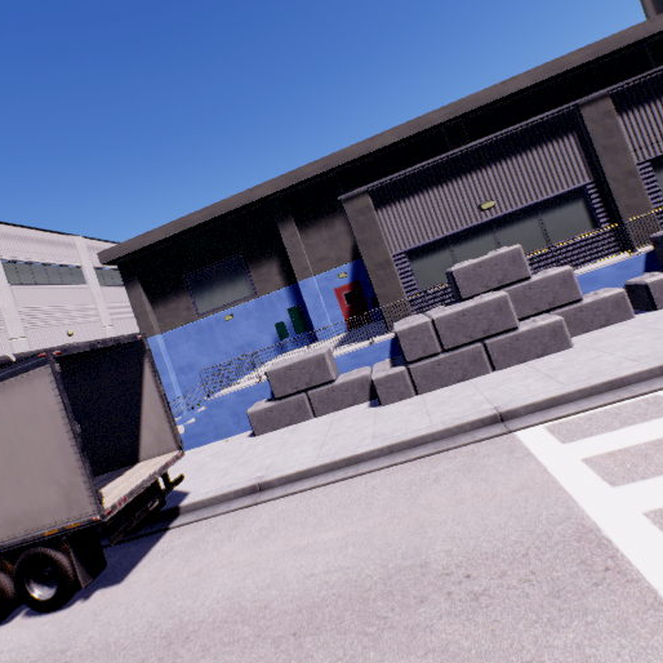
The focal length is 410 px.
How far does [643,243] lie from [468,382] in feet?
26.0

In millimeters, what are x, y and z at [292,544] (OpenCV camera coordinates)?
(-608, 3186, 6469)

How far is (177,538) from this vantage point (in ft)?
26.7

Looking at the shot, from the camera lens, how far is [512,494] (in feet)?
19.0

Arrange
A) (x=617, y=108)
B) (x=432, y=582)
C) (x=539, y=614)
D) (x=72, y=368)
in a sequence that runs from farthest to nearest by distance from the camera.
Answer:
(x=617, y=108), (x=72, y=368), (x=432, y=582), (x=539, y=614)

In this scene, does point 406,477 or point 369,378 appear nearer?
point 406,477

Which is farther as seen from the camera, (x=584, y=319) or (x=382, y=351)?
(x=382, y=351)

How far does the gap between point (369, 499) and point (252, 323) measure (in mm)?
17893

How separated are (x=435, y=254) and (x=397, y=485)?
361 inches

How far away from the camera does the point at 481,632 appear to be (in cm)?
393

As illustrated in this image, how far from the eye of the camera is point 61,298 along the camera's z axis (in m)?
27.8

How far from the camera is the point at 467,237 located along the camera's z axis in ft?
46.2

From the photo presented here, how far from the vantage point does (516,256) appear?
11263 mm

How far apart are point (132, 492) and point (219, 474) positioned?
3.05m

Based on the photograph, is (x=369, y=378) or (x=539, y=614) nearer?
(x=539, y=614)

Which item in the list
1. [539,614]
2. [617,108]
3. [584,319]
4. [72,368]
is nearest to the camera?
[539,614]

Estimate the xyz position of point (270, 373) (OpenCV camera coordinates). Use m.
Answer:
(-1.87, 1.22, 12.49)

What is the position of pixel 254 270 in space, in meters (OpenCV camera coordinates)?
(-4.46, -3.60, 23.46)

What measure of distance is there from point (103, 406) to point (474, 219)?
40.2ft

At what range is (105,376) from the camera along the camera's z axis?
934cm

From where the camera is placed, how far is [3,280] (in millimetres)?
23573

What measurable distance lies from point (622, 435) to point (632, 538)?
7.68 ft

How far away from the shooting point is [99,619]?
627cm
